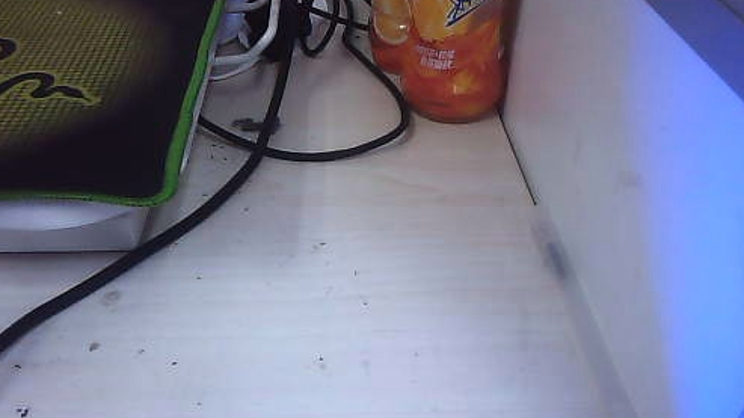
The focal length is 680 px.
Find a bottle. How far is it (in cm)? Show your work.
Location: (453, 79)
Edges: (411, 4), (501, 15)
Apparent size = sqrt((501 - 411)**2 + (15 - 4)**2) = 91 px
True size ~ 5.3 cm
Depth = focal length * true size / apparent size = 680 * 5.3 / 91 = 39.6 cm
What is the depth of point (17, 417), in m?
0.259
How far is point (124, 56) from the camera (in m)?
0.343
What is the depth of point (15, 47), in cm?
34.6
